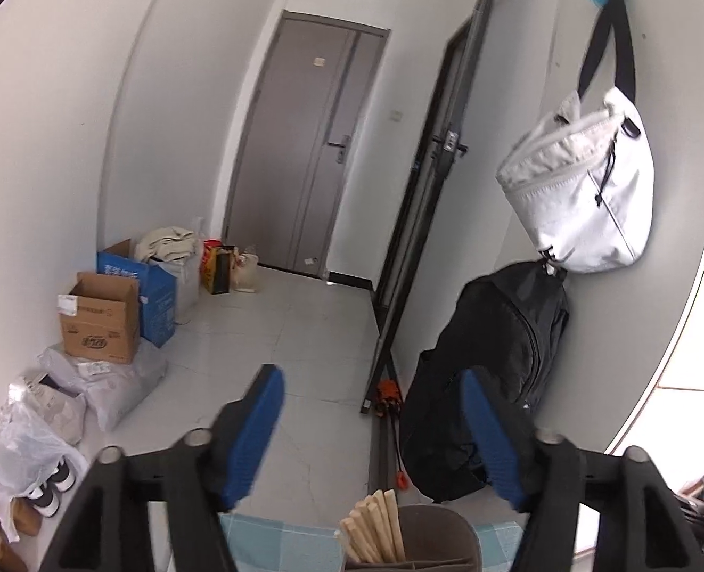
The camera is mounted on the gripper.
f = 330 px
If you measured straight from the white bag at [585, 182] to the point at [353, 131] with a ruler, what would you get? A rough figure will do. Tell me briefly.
About 217 cm.
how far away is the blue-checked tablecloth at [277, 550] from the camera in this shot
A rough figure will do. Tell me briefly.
I'd estimate 27 cm.
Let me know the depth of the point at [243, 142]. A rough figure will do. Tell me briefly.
Looks like 220 cm.
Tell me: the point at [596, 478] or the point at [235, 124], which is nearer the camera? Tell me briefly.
The point at [596, 478], by the look of it.
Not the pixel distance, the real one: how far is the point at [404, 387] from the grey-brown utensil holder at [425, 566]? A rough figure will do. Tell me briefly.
About 111 cm apart.
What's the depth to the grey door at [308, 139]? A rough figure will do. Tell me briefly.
Estimated at 222 cm.
